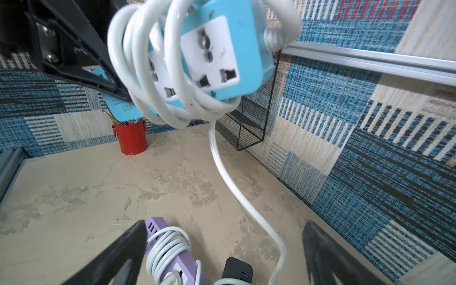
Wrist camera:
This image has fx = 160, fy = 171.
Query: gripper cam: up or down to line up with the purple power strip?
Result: down
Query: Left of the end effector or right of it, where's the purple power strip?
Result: left
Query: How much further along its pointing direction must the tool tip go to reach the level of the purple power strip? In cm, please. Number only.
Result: 9.6
